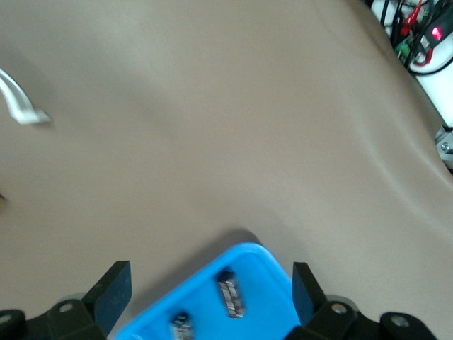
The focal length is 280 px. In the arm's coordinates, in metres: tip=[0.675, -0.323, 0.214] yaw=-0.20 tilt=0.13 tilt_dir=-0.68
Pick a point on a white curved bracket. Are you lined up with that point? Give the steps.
White curved bracket: at (23, 111)
Where the gripper would land: (203, 194)
Gap right in the image ≈ -0.216 m
Gap up in the image ≈ 0.115 m
Image right, in the arm's axes = (cos(yaw), sin(yaw)) = (cos(-0.20), sin(-0.20)) = (0.980, -0.199)
Image up, in the arm's axes = (-sin(yaw), cos(yaw)) = (0.199, 0.980)
Move = gap right × image right + gap up × image up = -0.216 × (0.980, -0.199) + 0.115 × (0.199, 0.980) = (-0.189, 0.156) m
Goal = tip + move = (0.675, -0.323) + (-0.189, 0.156) = (0.486, -0.167) m
Distance to move = √((-0.189)² + 0.156²) = 0.245 m
Lined up (within 0.02 m)? 0.245 ≥ 0.02, so no
